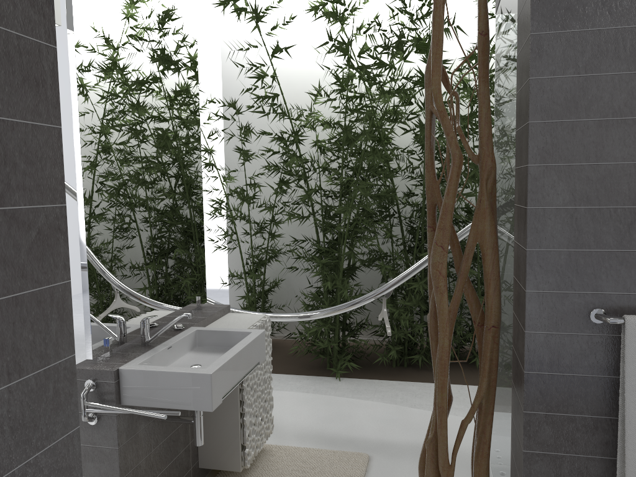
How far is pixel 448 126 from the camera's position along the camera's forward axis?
1.82 meters

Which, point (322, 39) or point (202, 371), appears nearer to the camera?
point (202, 371)

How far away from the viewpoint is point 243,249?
6.34 m

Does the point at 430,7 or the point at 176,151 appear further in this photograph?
the point at 430,7

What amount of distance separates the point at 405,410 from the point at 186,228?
197cm

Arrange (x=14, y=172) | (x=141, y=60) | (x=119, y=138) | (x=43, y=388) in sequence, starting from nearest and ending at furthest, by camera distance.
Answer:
1. (x=14, y=172)
2. (x=43, y=388)
3. (x=119, y=138)
4. (x=141, y=60)

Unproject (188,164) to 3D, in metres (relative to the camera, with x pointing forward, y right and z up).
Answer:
(3.02, -0.71, 0.41)

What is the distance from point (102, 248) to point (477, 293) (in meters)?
3.80

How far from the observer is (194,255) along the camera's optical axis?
10.2 ft

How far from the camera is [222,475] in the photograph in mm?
2935

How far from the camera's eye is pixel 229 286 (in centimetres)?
643

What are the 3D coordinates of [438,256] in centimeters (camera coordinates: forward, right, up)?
(190, 41, -6)

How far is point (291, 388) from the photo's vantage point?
15.3 feet

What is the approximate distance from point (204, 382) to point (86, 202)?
0.84m

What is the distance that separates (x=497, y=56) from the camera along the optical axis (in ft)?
8.84

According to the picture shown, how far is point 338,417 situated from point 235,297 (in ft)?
9.82

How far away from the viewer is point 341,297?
5142 mm

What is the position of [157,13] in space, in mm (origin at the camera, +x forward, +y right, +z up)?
(2688, -784, 1099)

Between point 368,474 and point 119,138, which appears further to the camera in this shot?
point 368,474

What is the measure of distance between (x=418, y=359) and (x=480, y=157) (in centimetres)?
359

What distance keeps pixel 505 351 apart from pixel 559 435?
58 cm

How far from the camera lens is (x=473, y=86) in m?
5.19

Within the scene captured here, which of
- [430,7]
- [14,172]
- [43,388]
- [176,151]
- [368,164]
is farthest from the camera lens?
[368,164]
